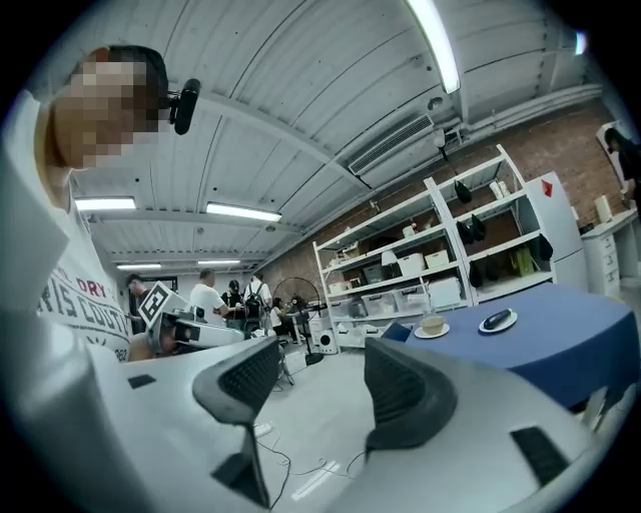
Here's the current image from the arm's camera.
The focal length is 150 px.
Is it the surface at <186, 258> or the surface at <294, 356> that's farther from the camera?
Answer: the surface at <186, 258>
How far back from the lens is the surface at <225, 267>?
Answer: 16.1 ft
Assess if the surface at <316, 223> is at a larger distance from the camera than the surface at <303, 163>. (yes/no)
Answer: yes
Estimate the camera's range to the surface at <197, 221>.
Answer: 7.1 ft
Taking 4 ft as the threshold, is the surface at <286, 203> beyond it from the camera? (yes/no)
Answer: yes
Report the point-to-point distance between the surface at <186, 258> and the surface at <225, 267>.
Answer: 5.5 ft
